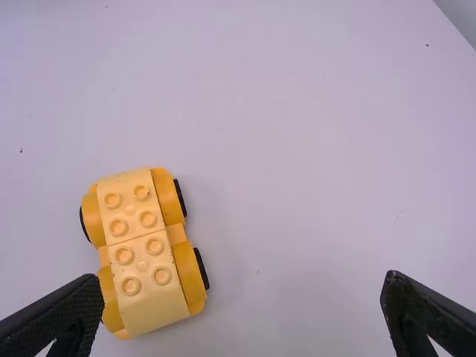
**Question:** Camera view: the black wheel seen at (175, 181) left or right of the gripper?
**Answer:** Left.

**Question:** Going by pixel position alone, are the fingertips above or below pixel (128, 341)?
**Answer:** Above.

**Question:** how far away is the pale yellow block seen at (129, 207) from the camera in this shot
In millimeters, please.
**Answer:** Roughly 162mm.

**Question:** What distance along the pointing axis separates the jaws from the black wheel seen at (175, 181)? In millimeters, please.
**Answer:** Roughly 101mm.

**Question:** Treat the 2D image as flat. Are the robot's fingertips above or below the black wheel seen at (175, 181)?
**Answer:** Below.

